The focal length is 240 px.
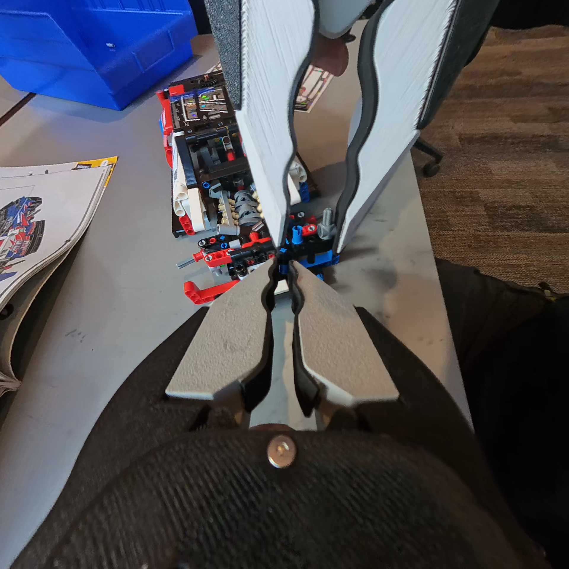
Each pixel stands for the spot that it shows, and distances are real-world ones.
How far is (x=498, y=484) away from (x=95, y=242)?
0.37 meters

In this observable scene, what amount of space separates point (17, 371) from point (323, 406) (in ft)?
0.78

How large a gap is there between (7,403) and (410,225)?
0.33m

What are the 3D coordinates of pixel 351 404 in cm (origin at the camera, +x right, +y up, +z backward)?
(1.8, -3.2, -6.3)

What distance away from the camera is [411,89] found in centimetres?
8.8

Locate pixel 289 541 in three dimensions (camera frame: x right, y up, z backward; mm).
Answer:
(1, -42, -39)

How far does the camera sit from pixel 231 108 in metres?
0.19

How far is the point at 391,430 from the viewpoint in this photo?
57 mm

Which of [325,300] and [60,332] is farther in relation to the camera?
[60,332]

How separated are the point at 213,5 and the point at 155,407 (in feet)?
0.41

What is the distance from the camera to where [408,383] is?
68mm

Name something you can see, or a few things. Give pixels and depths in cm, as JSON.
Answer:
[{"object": "grey table", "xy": [108, 308], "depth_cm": 19.6}, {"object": "open instruction manual", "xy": [46, 215], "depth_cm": 25.5}, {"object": "partly built lego car", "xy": [215, 172], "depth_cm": 18.4}, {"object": "sticker sheet", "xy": [311, 89], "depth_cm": 32.9}, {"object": "blue bin", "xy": [92, 46], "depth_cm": 48.7}]

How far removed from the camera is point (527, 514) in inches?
5.27

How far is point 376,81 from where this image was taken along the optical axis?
0.09m

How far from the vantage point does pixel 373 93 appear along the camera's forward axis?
90 millimetres

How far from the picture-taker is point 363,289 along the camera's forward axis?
184 millimetres

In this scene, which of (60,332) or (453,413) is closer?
(453,413)

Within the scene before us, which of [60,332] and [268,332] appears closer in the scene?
[268,332]
